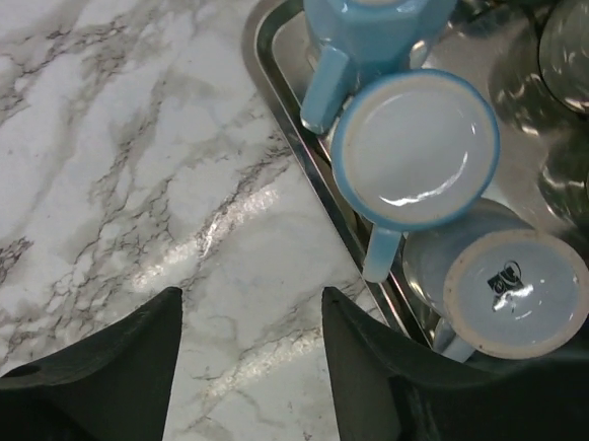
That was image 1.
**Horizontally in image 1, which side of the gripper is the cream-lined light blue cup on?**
right

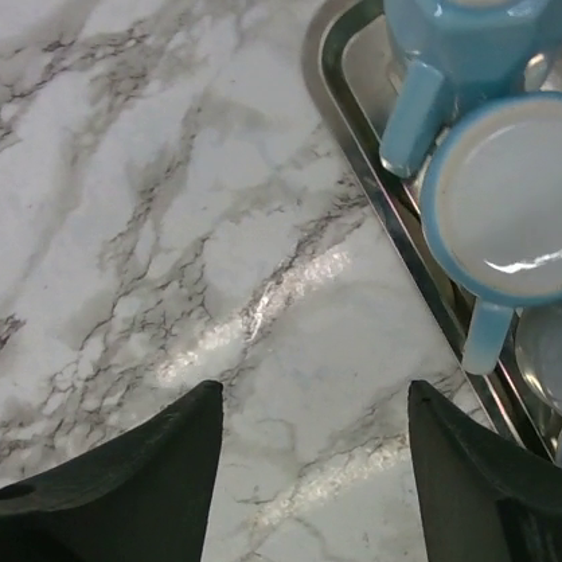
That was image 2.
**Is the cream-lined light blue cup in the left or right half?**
right

